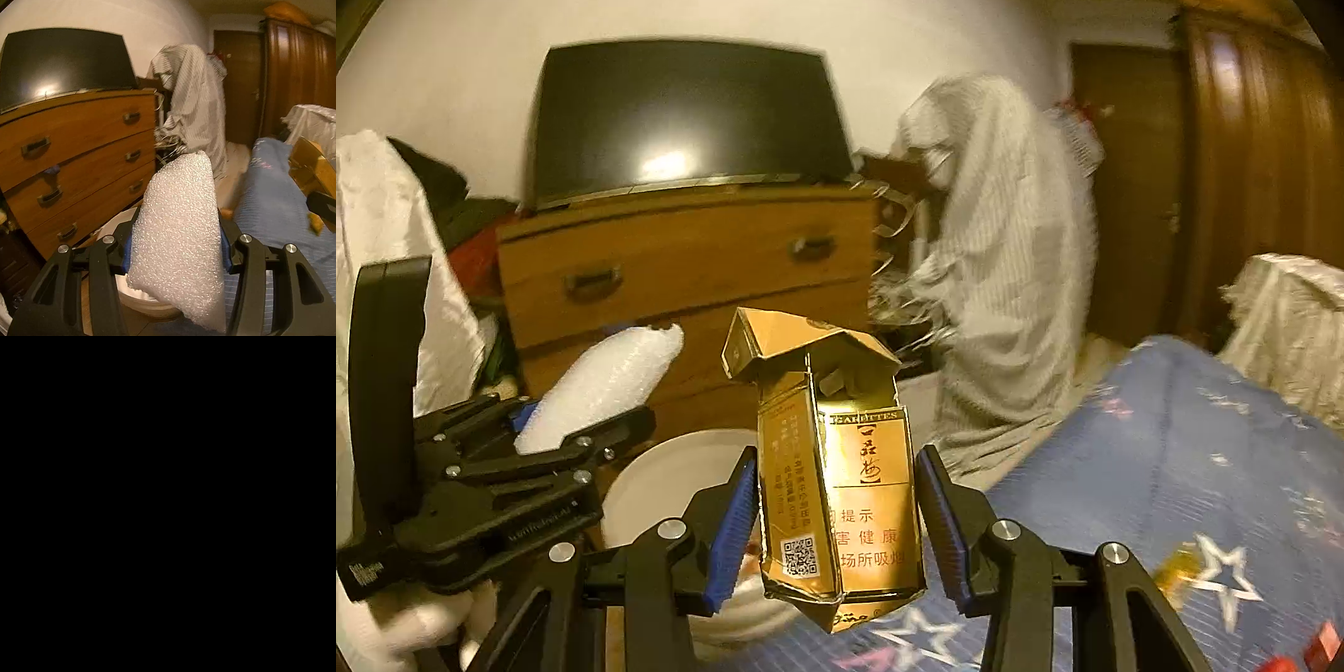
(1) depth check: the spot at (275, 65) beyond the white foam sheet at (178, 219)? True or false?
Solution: True.
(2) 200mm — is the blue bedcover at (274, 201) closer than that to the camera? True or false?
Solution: False.
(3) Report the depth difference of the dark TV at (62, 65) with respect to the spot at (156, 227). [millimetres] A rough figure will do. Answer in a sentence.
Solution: The dark TV at (62, 65) is farther by 450mm.
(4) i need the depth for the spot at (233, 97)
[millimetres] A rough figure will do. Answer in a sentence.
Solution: The camera is 2295mm from the spot at (233, 97).
